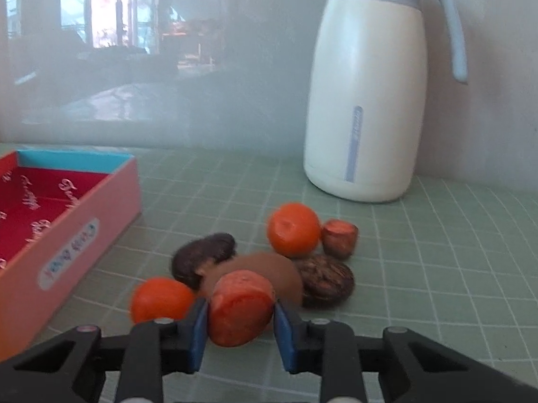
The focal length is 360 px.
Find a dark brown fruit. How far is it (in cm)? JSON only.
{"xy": [327, 278], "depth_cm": 21.3}
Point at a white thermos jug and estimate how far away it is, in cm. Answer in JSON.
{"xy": [367, 98], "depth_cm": 29.8}
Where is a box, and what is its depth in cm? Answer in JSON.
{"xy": [8, 240], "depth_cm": 27.6}
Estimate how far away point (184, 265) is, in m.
0.231
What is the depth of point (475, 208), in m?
0.343
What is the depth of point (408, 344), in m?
0.080
